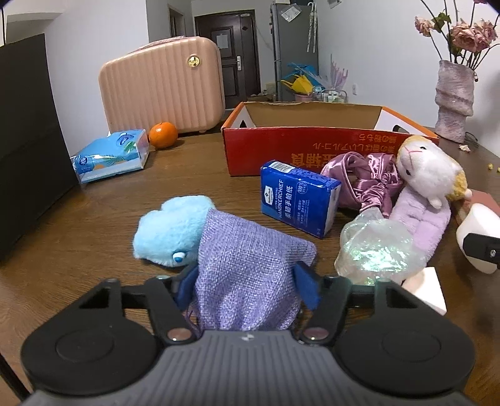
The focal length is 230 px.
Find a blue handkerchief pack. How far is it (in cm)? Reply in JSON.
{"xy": [298, 203], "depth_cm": 20.7}
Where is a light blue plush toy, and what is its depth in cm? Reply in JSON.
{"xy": [172, 231], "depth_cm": 18.1}
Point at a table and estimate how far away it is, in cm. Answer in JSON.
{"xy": [93, 218], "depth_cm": 27.0}
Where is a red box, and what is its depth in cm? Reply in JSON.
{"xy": [312, 146], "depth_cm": 28.6}
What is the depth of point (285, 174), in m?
0.208
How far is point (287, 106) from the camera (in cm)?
46.4
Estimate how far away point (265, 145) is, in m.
0.291
